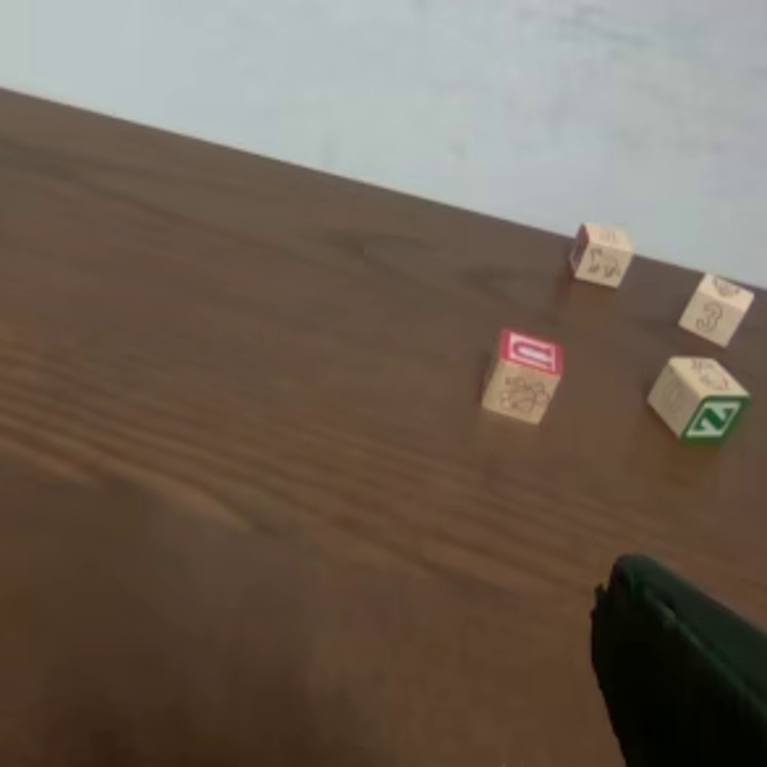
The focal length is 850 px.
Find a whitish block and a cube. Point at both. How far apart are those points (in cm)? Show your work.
Whitish block: pixel (527, 370), depth: about 40.5 cm
Cube: pixel (695, 399), depth: about 42.0 cm
Offset in the image plane: about 8.9 cm
Depth offset = 42.0 - 40.5 = 1.5 cm
Straight-line distance = sqrt(offset in the image plane^2 + depth offset^2) = sqrt(8.9^2 + 1.5^2) = 9.0 cm
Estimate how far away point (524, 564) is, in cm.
33.9
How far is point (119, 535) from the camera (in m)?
0.313
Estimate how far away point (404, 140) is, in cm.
59.9
